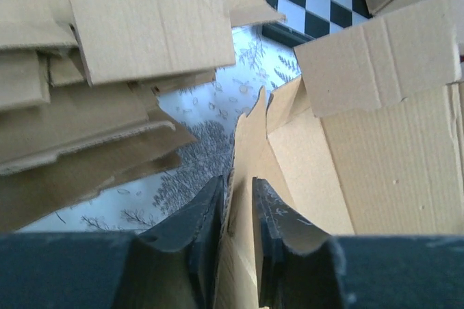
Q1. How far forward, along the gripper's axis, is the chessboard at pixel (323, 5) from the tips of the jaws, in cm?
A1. 27.7

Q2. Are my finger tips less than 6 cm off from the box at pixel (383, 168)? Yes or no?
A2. No.

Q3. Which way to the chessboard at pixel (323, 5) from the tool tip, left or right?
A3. right

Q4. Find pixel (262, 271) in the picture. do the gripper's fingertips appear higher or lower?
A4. Higher.

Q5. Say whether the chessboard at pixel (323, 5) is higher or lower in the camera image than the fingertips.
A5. Higher.

